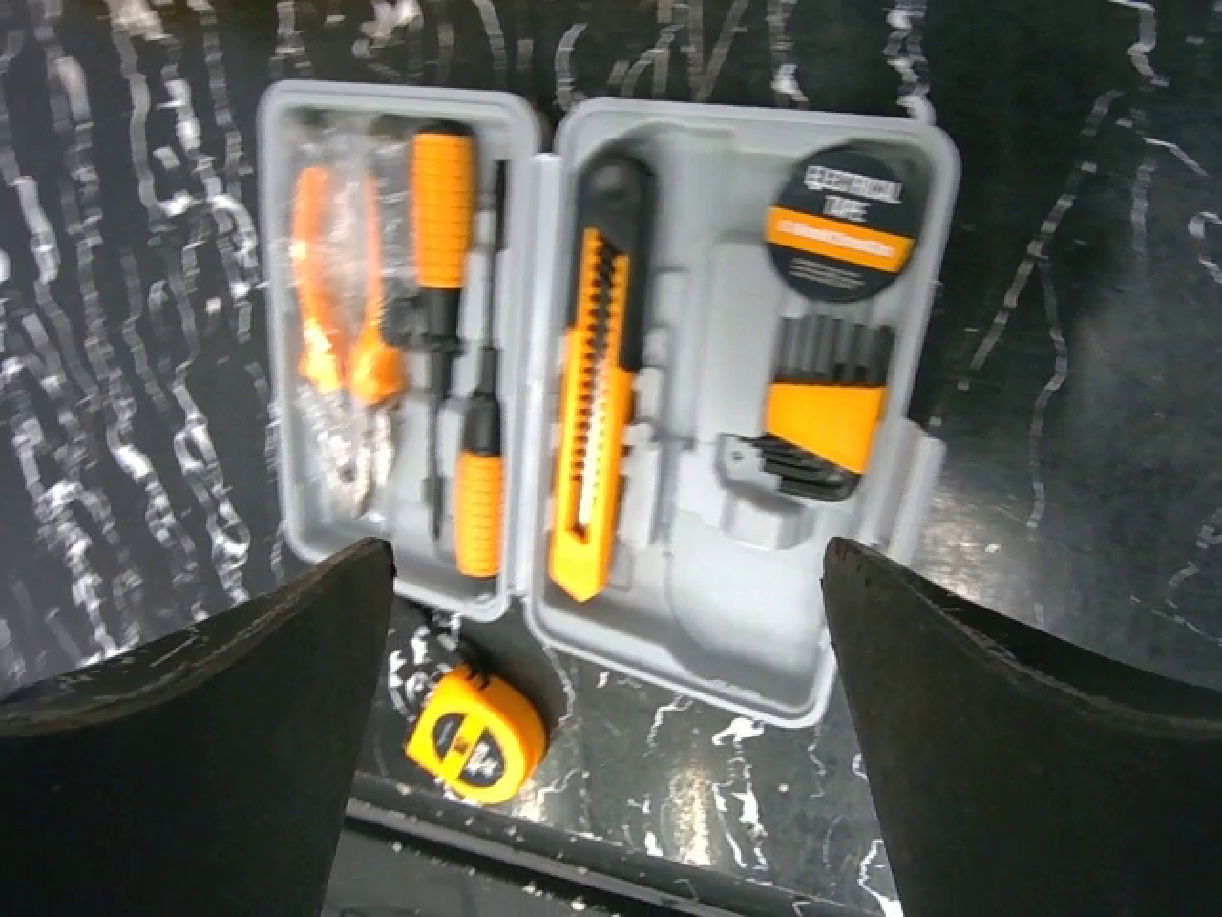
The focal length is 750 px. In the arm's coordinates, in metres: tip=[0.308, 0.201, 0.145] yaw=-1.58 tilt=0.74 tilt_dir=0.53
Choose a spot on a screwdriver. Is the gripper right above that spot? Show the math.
Screwdriver: at (482, 459)
Going straight down, the gripper lands at: (762, 444)
Gap right in the picture ≈ -0.107 m
Gap up in the picture ≈ -0.013 m
Picture right, in the arm's axes = (cos(yaw), sin(yaw)) = (cos(-1.58), sin(-1.58)) = (-0.009, -1.000)
Picture up, in the arm's axes = (-sin(yaw), cos(yaw)) = (1.000, -0.009)
Move = gap right × picture right + gap up × picture up = -0.107 × (-0.009, -1.000) + (-0.013) × (1.000, -0.009) = (-0.012, 0.107) m
New position = tip + move = (0.308, 0.201) + (-0.012, 0.107) = (0.296, 0.308) m
Length of the move = √((-0.012)² + 0.107²) = 0.108 m
Lined up (within 0.02 m)? 0.108 ≥ 0.02, so no
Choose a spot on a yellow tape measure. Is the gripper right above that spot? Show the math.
Yellow tape measure: at (478, 736)
Going straight down, the gripper lands at: (762, 444)
Gap right in the picture ≈ -0.125 m
Gap up in the picture ≈ -0.146 m
Picture right, in the arm's axes = (cos(yaw), sin(yaw)) = (cos(-1.58), sin(-1.58)) = (-0.009, -1.000)
Picture up, in the arm's axes = (-sin(yaw), cos(yaw)) = (1.000, -0.009)
Move = gap right × picture right + gap up × picture up = -0.125 × (-0.009, -1.000) + (-0.146) × (1.000, -0.009) = (-0.145, 0.126) m
New position = tip + move = (0.308, 0.201) + (-0.145, 0.126) = (0.163, 0.327) m
Length of the move = √((-0.145)² + 0.126²) = 0.192 m
Lined up (within 0.02 m)? 0.192 ≥ 0.02, so no
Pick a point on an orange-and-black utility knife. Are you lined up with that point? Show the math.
Orange-and-black utility knife: at (604, 339)
Going straight down, the gripper lands at: (762, 444)
Gap right in the picture ≈ -0.054 m
Gap up in the picture ≈ 0.035 m
Picture right, in the arm's axes = (cos(yaw), sin(yaw)) = (cos(-1.58), sin(-1.58)) = (-0.009, -1.000)
Picture up, in the arm's axes = (-sin(yaw), cos(yaw)) = (1.000, -0.009)
Move = gap right × picture right + gap up × picture up = -0.054 × (-0.009, -1.000) + 0.035 × (1.000, -0.009) = (0.035, 0.054) m
New position = tip + move = (0.308, 0.201) + (0.035, 0.054) = (0.343, 0.255) m
Length of the move = √(0.035² + 0.054²) = 0.064 m
Lined up (within 0.02 m)? 0.064 ≥ 0.02, so no
